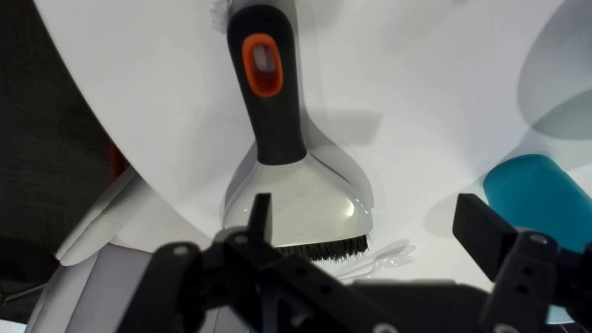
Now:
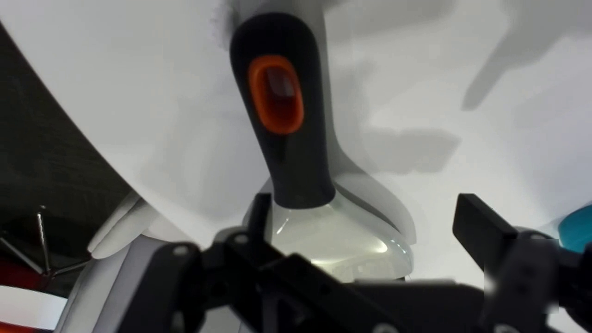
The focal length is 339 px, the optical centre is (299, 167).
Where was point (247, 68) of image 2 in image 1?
[241, 44]
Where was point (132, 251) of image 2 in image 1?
[101, 260]
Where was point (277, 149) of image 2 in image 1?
[262, 110]
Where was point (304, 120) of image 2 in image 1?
[283, 84]
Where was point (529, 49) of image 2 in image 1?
[440, 34]
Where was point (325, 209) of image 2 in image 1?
[299, 166]
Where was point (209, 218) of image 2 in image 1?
[197, 190]
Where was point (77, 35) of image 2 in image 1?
[99, 22]
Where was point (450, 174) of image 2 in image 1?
[395, 139]
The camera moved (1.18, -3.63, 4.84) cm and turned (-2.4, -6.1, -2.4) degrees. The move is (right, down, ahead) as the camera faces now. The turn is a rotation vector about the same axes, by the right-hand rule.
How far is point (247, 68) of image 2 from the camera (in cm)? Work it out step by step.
In image 1: (241, 44)
Lens distortion: small
Corrected for the turn = (241, 44) rotated by (2.4, 6.1, 2.4) degrees = (282, 28)
Disparity in y = 28 - 68 = -40 px
Pixels from centre = 28 - 167 = -139 px
Depth = (focal length * move down - pixels from centre * move ahead) / disparity = (339 * (-3.63) - (-139) * 4.84) / (-40) = (-1230.57 - (-672.76)) / (-40) = -557.81 / (-40) = 13.9 cm
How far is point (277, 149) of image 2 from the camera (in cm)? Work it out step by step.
In image 1: (262, 110)
Lens distortion: small
Corrected for the turn = (262, 110) rotated by (2.4, 6.1, 2.4) degrees = (301, 95)
Disparity in y = 95 - 149 = -54 px
Pixels from centre = 95 - 167 = -72 px
Depth = (focal length * move down - pixels from centre * move ahead) / disparity = (339 * (-3.63) - (-72) * 4.84) / (-54) = (-1230.57 - (-348.48)) / (-54) = -882.09 / (-54) = 16.3 cm
